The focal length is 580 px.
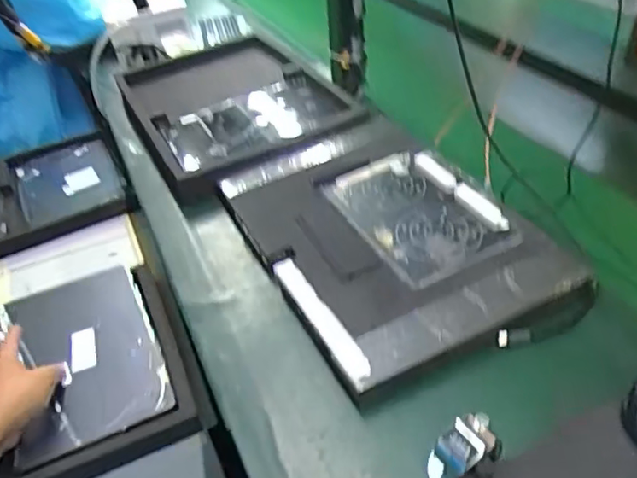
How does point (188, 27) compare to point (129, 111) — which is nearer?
point (129, 111)

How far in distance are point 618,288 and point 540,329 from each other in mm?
111

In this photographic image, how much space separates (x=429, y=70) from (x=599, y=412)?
0.80m

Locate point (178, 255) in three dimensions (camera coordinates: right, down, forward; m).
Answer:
(-0.166, 0.020, 0.682)

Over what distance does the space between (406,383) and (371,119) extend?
0.43 m

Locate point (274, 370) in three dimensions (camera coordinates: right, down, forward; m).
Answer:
(-0.040, 0.120, 0.525)

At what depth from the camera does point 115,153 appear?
1033mm

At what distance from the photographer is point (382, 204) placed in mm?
651

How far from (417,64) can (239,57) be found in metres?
0.33

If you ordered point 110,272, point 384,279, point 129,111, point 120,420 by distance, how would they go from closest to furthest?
point 384,279, point 120,420, point 110,272, point 129,111

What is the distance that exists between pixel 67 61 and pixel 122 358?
0.72 meters

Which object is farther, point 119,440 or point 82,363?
point 82,363

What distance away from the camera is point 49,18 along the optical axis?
3.612 feet

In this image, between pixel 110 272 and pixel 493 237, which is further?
pixel 110 272

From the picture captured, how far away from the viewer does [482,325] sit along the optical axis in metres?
0.52

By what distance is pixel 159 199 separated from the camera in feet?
2.52

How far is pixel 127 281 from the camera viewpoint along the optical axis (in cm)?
76.4

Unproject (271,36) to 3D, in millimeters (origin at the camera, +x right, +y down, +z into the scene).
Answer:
(-88, -378, 1075)

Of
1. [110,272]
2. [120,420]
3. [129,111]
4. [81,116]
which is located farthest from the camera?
[81,116]

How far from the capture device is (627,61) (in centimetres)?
84.0

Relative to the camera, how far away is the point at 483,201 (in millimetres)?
617

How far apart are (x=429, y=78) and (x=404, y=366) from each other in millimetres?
738

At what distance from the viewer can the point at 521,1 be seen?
1.22 m
